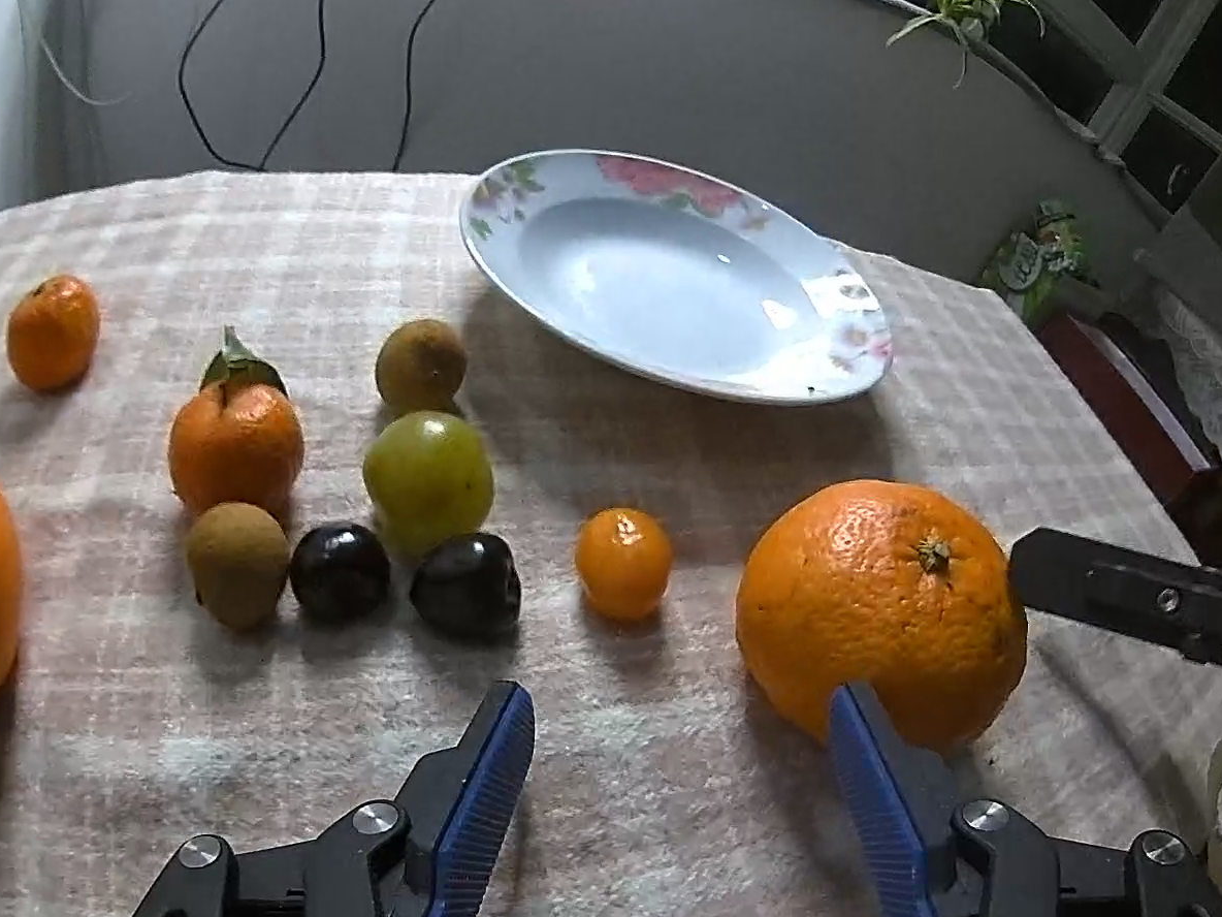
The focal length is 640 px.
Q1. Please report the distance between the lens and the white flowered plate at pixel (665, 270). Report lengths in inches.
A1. 10.5 in.

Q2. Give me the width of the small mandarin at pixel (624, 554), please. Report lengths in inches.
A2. 0.9 in.

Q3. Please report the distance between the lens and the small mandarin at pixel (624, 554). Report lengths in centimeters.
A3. 15.1 cm.

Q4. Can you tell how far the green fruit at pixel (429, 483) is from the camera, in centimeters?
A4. 13.8 cm.

